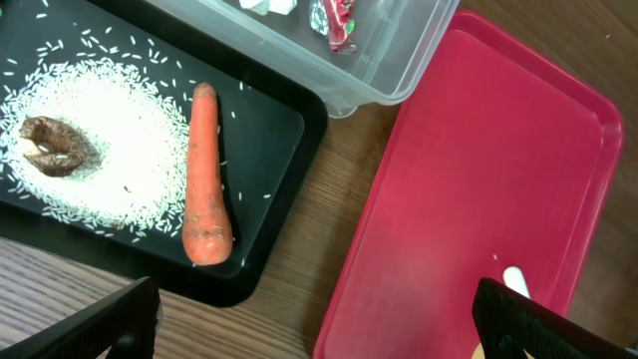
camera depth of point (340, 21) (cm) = 28
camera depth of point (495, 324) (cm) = 8
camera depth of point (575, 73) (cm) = 39
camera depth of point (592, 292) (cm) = 42
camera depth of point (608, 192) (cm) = 42
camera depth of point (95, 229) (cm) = 26
